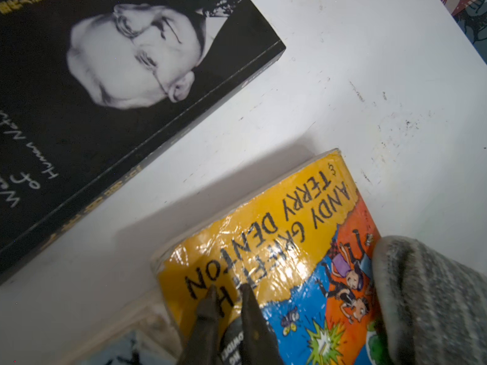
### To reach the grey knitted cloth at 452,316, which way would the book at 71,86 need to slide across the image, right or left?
Right.

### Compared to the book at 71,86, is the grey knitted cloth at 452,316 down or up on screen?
Down.

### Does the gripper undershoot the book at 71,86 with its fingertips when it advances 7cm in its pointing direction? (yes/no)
No.

